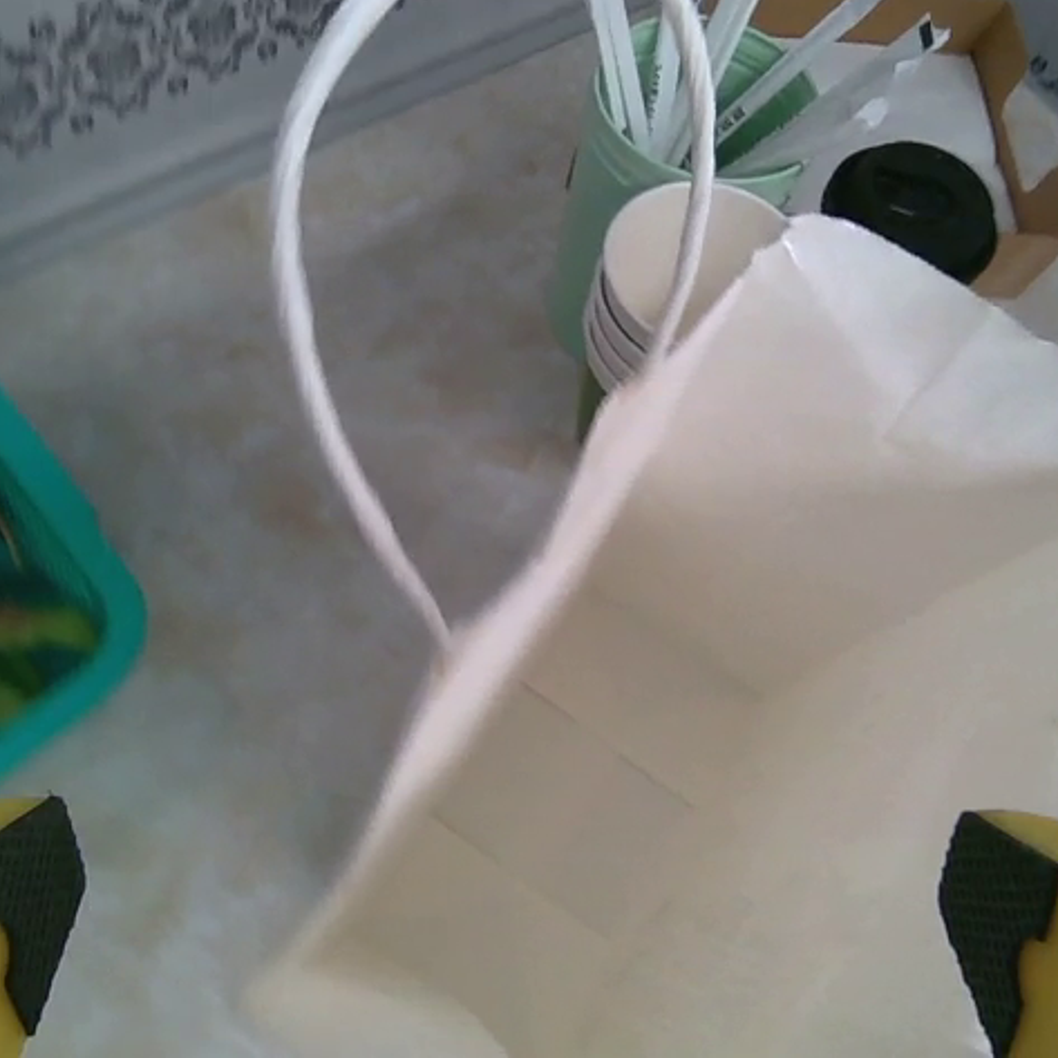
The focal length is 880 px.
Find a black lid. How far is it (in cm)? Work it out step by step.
Pixel: (909, 191)
Edge pixels: (844, 161), (996, 237)
Size in the image = √((996 - 844)² + (237 - 161)²) = 170 px
Real size ≈ 8.2 cm
Distance = focal length · real size / size in the image = 880 · 8.2 / 170 = 42.4 cm
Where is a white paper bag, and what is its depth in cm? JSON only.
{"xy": [824, 611], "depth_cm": 34.0}
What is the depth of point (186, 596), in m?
0.442
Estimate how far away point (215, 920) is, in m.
0.386
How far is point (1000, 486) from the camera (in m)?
0.243
